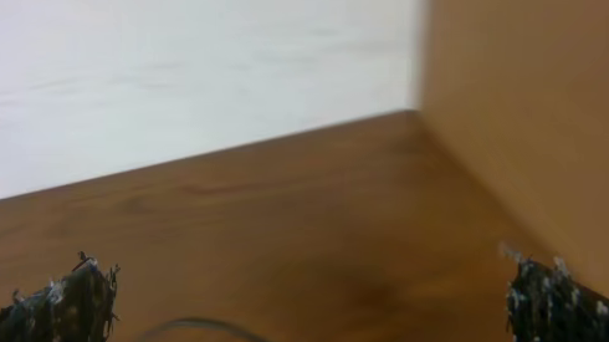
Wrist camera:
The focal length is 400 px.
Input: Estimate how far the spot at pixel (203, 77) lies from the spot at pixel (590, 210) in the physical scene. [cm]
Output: ~48.0 centimeters
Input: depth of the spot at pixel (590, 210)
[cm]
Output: ~40.0 centimeters
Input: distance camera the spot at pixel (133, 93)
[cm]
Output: ~53.4 centimeters
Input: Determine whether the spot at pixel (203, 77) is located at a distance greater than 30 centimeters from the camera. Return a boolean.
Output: true
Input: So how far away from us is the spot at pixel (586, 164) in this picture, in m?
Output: ~0.391 meters
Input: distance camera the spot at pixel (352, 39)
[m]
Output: ~0.586 meters
